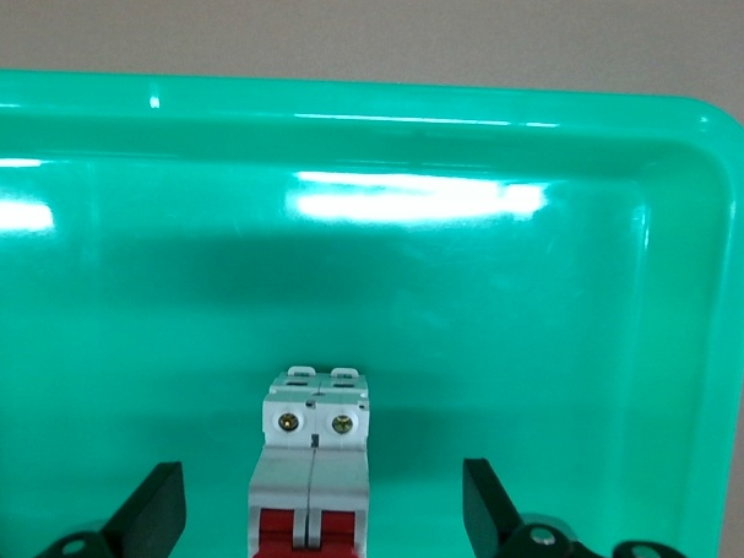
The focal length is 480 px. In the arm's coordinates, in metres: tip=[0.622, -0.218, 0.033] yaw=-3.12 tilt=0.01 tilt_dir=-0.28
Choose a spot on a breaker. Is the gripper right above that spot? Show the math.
Breaker: pixel (314, 478)
Going straight down, the gripper lands at: (323, 469)
Offset right in the picture ≈ -0.002 m
Offset up in the picture ≈ 0.006 m
Picture right, in the arm's axes = (cos(yaw), sin(yaw)) = (cos(-3.12), sin(-3.12)) = (-1.000, -0.022)
Picture up, in the arm's axes = (-sin(yaw), cos(yaw)) = (0.022, -1.000)
Move = offset right * picture right + offset up * picture up = -0.002 * (-1.000, -0.022) + 0.006 * (0.022, -1.000) = (0.002, -0.006) m
Goal = tip + move = (0.622, -0.218) + (0.002, -0.006) = (0.624, -0.224) m
Length of the move = sqrt(0.002^2 + (-0.006)^2) = 0.006 m
Lined up (within 0.02 m)? 0.006 < 0.02, so yes
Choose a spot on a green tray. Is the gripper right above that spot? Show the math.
Green tray: pixel (646, 368)
Going straight down, the gripper lands at: (323, 469)
Offset right in the picture ≈ 0.130 m
Offset up in the picture ≈ 0.026 m
Picture right, in the arm's axes = (cos(yaw), sin(yaw)) = (cos(-3.12), sin(-3.12)) = (-1.000, -0.022)
Picture up, in the arm's axes = (-sin(yaw), cos(yaw)) = (0.022, -1.000)
Move = offset right * picture right + offset up * picture up = 0.130 * (-1.000, -0.022) + 0.026 * (0.022, -1.000) = (-0.129, -0.029) m
Goal = tip + move = (0.622, -0.218) + (-0.129, -0.029) = (0.493, -0.247) m
Length of the move = sqrt((-0.129)^2 + (-0.029)^2) = 0.132 m
Lined up (within 0.02 m)? 0.132 >= 0.02, so no
